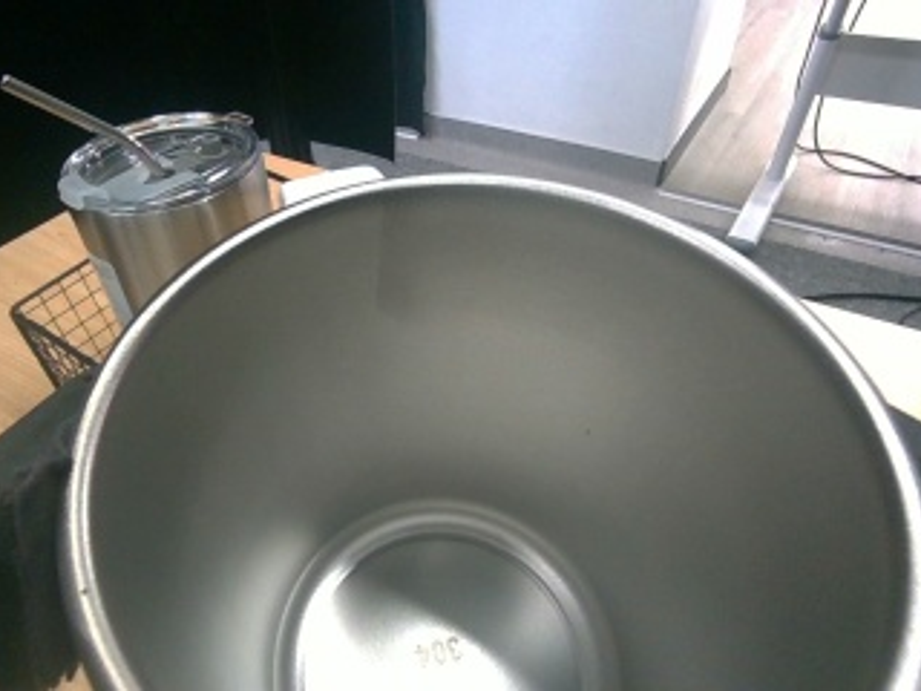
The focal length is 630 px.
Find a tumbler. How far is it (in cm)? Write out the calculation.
Position in the image: (168, 202)
Edges: (81, 234), (260, 149)
Apparent size = √((260 - 81)² + (234 - 149)²) = 198 px
Physical size ≈ 8.3 cm
Depth = focal length × physical size / apparent size = 630 × 8.3 / 198 = 26.4 cm
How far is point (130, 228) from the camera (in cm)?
25.4
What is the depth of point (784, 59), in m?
2.398
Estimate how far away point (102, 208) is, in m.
0.250
